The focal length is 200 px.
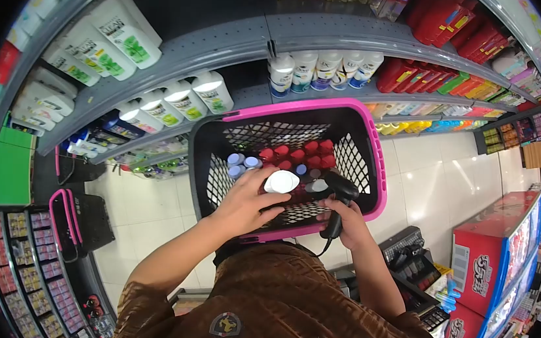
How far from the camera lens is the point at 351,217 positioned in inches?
15.17

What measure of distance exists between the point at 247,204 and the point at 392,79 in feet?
2.165

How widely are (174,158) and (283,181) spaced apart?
0.874m

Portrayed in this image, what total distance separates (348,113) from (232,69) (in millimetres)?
430

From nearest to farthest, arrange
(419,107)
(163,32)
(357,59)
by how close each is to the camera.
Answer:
(163,32) → (357,59) → (419,107)

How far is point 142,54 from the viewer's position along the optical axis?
0.298m

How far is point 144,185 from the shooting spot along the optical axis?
60.89 inches

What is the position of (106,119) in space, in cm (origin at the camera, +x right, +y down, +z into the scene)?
(-52.7, -16.8, 47.4)

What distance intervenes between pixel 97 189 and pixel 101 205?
0.651ft

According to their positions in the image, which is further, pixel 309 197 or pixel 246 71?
pixel 309 197

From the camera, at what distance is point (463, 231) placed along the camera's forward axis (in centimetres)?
123.0

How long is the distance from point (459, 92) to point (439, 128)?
708 millimetres

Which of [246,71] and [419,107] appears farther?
[419,107]

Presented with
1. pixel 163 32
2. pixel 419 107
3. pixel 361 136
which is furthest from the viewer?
pixel 419 107

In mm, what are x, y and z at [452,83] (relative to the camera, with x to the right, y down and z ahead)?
(806, -407, 558)

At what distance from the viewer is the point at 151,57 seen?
12.76 inches

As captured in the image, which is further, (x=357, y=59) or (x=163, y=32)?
(x=357, y=59)

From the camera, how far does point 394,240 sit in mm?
1312

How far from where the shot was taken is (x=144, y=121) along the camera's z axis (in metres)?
0.568

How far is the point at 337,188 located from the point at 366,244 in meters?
0.145

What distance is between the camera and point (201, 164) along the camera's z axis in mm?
600

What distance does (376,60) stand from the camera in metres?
0.503

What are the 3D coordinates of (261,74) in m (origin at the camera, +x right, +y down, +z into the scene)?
(-0.032, -0.333, 0.654)
